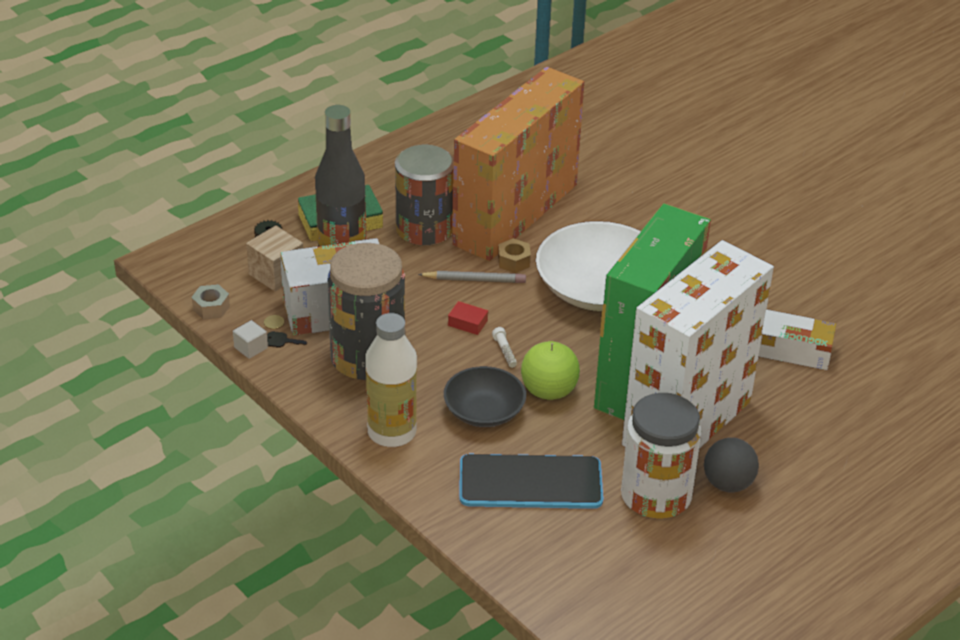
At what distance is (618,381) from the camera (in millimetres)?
1936

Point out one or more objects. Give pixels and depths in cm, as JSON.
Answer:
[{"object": "nut", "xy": [210, 302], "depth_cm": 207.6}]

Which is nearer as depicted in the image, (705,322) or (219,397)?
(705,322)

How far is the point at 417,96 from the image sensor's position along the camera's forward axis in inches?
145.18

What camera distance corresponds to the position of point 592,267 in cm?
216.9

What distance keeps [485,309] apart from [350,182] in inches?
8.69

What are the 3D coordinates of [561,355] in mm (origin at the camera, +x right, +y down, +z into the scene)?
(92, 40, 1959)

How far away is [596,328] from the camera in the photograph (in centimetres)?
208.7

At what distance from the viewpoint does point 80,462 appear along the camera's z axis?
284.5 cm

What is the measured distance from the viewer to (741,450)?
6.081 ft

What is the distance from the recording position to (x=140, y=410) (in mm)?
2941

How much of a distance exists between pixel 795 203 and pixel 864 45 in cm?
42.7

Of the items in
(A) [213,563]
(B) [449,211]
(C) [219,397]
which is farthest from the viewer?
(C) [219,397]

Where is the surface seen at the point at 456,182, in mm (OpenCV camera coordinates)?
(-29, -169, 2136)

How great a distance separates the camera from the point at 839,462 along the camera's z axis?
1925mm

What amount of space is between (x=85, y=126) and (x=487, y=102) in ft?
4.572

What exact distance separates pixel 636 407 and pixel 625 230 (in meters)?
0.422

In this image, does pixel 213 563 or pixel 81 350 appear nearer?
pixel 213 563
